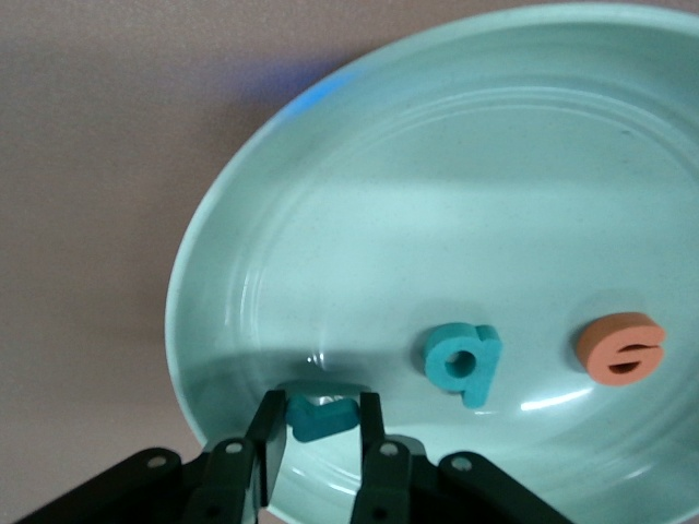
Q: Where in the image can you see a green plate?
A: [360, 239]
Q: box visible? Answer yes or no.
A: no
